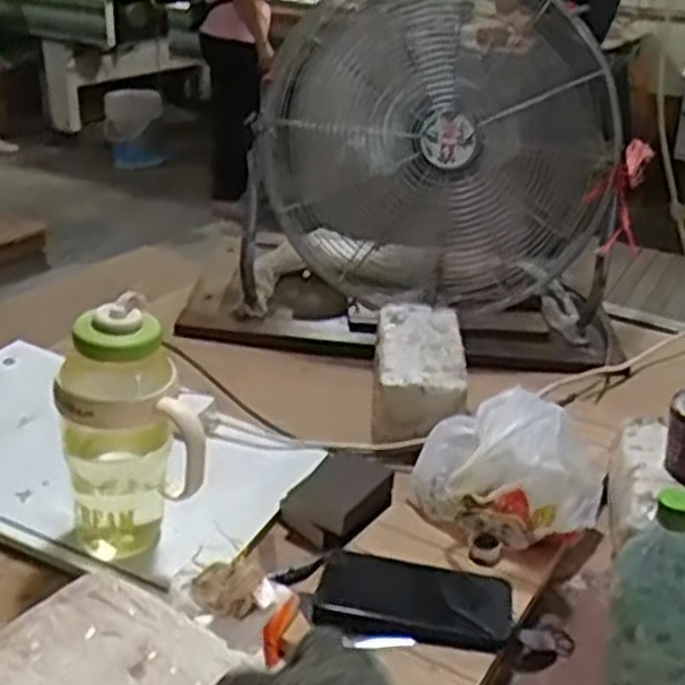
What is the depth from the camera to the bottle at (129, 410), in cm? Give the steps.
Edges: (107, 302), (148, 550)
True span across the view ≈ 22.7 cm
Span in pixels = sqrt((148 - 107)^2 + (550 - 302)^2) = 251 px
Focal length ≈ 900 px
Distance from the camera = focal length * true span / span in pixels = 900 * 22.7 / 251 = 81.4 cm
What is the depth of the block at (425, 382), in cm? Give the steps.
Edges: (418, 304), (418, 437)
True span across the view ≈ 16.8 cm
Span in pixels = 437 - 304 = 133 px
Distance from the camera = focal length * true span / span in pixels = 900 * 16.8 / 133 = 113.7 cm
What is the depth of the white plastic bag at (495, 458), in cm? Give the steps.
Edges: (409, 475), (604, 475)
True span across the view ≈ 19.7 cm
Span in pixels = 604 - 409 = 195 px
Distance from the camera = focal length * true span / span in pixels = 900 * 19.7 / 195 = 90.9 cm
